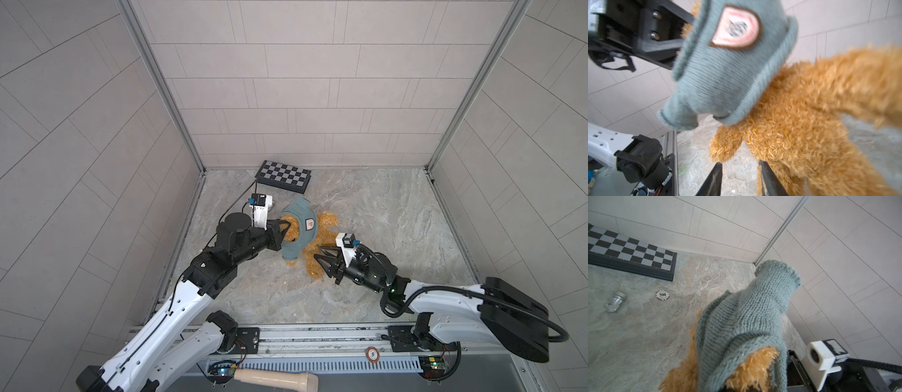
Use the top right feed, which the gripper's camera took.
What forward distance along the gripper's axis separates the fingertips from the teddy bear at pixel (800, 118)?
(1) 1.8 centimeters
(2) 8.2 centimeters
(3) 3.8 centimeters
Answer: 1
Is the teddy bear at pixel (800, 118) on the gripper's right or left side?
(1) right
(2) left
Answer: 1
